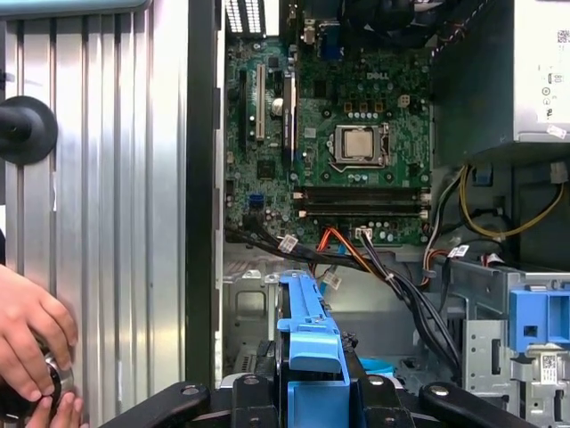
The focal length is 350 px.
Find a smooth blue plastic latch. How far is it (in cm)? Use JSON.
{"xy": [539, 314], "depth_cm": 26.7}
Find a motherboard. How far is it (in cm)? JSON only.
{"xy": [329, 149], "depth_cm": 41.5}
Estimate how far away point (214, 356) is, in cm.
26.3
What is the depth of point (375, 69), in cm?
41.9
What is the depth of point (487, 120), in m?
0.32
